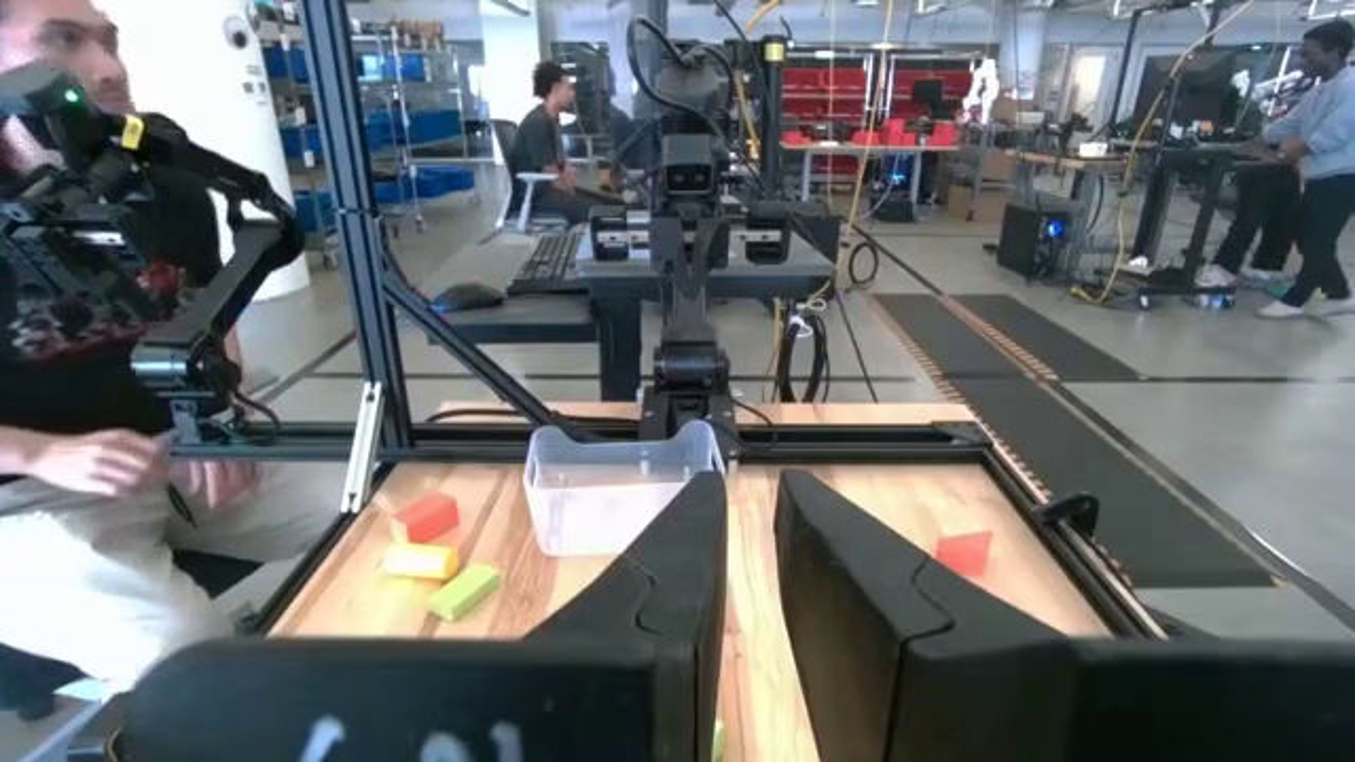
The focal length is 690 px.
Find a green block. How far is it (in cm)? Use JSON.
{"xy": [473, 583], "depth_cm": 61.2}
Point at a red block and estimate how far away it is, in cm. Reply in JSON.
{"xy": [426, 519], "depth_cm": 68.4}
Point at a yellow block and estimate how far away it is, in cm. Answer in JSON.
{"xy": [426, 561], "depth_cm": 63.1}
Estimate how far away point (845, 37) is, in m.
4.633
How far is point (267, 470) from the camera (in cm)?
87.1
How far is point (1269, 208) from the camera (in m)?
3.896
